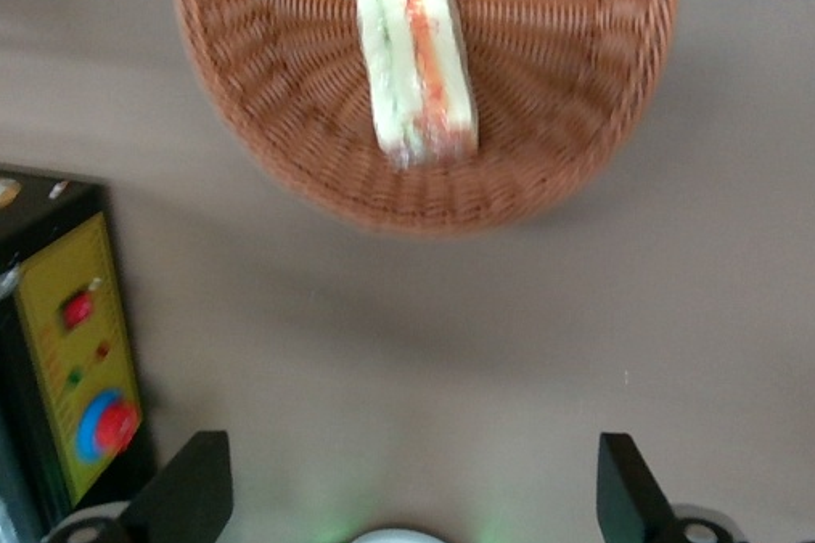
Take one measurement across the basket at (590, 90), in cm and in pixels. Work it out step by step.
Physical span ≈ 29.5 cm
Edges: (185, 39), (669, 39)
Span in pixels = 669 − 185 = 484 px
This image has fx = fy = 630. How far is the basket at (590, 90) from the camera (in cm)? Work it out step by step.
Distance from the camera = focal length × physical span / span in pixels = 630 × 29.5 / 484 = 38.4 cm
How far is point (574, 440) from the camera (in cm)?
56.9
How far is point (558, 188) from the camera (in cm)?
40.9
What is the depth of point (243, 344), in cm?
56.6
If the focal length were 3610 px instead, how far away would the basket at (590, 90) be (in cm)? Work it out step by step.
Distance from the camera = focal length × physical span / span in pixels = 3610 × 29.5 / 484 = 220.0 cm
